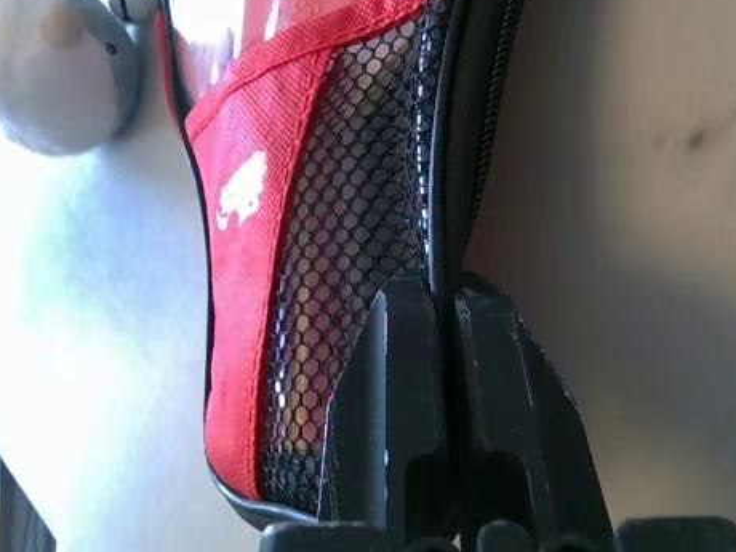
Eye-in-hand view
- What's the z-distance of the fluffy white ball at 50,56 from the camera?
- 25.1 cm
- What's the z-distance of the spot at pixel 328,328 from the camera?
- 13.6 cm
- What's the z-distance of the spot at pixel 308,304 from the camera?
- 13.9 cm
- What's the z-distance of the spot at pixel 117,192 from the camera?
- 29.2 cm
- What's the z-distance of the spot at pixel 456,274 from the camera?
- 11.6 cm
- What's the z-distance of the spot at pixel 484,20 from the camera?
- 12.3 cm
